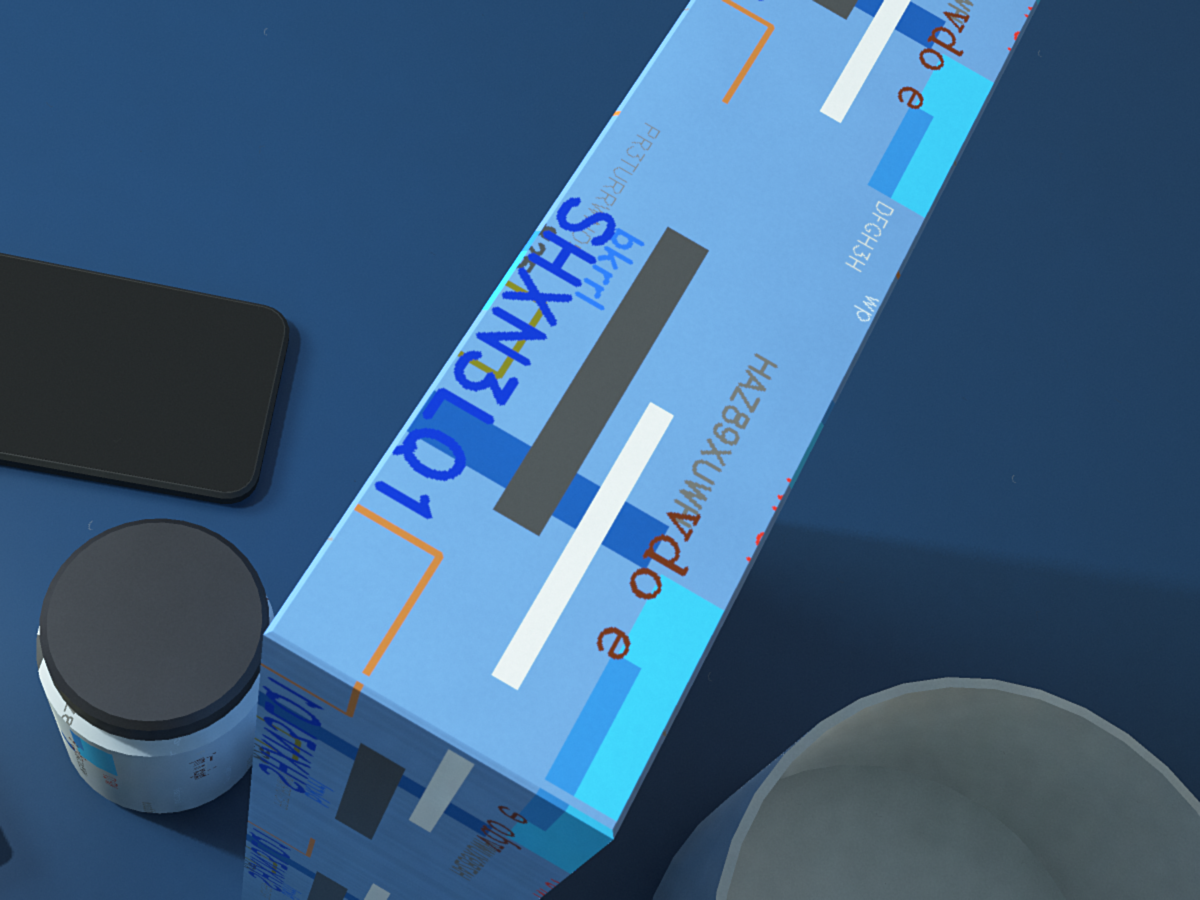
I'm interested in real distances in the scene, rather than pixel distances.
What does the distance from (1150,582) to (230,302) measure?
0.36 metres

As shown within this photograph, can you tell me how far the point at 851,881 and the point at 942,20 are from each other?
1.093ft

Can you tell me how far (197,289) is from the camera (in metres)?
0.56

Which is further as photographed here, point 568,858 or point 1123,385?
point 1123,385

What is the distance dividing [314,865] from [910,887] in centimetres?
27.0

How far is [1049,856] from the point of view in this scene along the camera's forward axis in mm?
531

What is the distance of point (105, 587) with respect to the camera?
406mm

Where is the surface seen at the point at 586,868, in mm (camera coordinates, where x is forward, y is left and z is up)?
(506, 4, -137)

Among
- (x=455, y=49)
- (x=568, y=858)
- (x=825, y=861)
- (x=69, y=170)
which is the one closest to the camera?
(x=568, y=858)

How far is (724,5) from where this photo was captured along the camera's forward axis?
26.2 centimetres

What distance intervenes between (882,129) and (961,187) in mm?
419

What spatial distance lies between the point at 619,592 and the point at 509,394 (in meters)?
0.03

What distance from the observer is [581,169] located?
242 millimetres

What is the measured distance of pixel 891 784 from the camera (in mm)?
537

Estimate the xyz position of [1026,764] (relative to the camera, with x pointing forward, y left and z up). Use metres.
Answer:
(0.502, -0.139, -0.102)

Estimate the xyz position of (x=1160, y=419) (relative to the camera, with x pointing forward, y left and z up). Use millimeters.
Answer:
(632, -229, 12)

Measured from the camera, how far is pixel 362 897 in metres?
0.32

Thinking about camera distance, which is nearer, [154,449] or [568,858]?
[568,858]

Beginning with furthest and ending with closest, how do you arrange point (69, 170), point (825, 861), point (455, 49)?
1. point (455, 49)
2. point (69, 170)
3. point (825, 861)

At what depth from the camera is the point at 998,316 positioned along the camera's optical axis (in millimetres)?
635

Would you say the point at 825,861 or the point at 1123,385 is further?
the point at 1123,385

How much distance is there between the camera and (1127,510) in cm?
61.0

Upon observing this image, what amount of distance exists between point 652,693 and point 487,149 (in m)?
0.43
